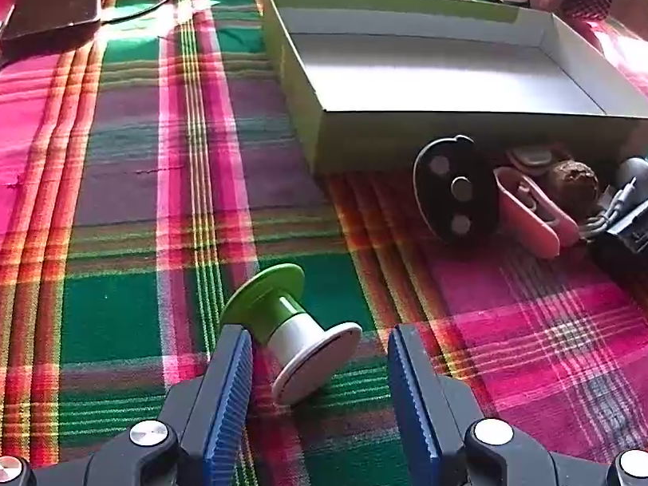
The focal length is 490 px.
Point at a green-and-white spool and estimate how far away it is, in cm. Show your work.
Pixel: (290, 330)
Endpoints: (240, 288), (330, 377)
Size in pixels = √((330 − 240)² + (377 − 288)²) = 127 px
True size ≈ 3.7 cm
Depth = focal length × true size / size in pixels = 490 × 3.7 / 127 = 14.3 cm
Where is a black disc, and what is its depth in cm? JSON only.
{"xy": [454, 189], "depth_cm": 19.1}
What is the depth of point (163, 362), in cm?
15.2
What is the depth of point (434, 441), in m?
0.08
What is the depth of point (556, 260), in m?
0.21
